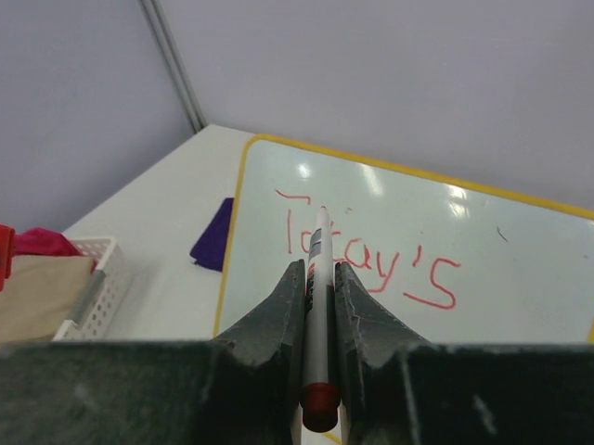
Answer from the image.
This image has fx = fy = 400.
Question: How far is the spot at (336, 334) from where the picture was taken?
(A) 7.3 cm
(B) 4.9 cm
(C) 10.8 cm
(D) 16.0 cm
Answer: (C) 10.8 cm

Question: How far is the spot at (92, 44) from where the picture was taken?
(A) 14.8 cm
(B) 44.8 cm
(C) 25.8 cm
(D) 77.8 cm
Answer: (D) 77.8 cm

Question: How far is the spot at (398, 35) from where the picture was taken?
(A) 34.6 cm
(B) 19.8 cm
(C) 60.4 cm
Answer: (C) 60.4 cm

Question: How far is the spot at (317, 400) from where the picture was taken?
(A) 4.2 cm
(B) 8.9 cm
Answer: (B) 8.9 cm

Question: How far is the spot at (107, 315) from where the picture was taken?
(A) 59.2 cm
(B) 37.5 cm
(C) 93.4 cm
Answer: (A) 59.2 cm

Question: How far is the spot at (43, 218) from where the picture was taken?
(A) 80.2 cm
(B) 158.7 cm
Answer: (A) 80.2 cm

